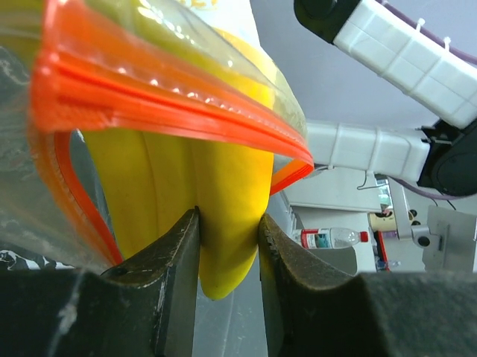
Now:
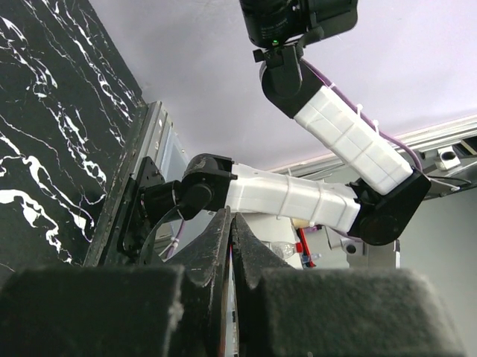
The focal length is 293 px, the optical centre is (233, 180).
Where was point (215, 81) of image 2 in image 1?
[281, 46]
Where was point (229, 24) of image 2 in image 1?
out of view
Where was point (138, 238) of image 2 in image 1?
hidden
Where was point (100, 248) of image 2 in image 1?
hidden
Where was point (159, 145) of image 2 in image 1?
hidden
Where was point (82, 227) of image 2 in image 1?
hidden
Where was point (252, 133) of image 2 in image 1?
[318, 104]
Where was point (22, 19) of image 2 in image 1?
out of view
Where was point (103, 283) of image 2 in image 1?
on the gripper
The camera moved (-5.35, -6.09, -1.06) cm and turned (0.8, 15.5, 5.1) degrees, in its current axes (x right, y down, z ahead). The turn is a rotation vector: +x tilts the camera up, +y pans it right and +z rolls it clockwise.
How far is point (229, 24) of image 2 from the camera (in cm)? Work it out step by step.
In image 1: out of view, so can't triangulate
Depth ≈ 54.6 cm
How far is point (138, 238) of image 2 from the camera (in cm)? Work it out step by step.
In image 1: hidden, so can't triangulate
Depth ≈ 41.1 cm
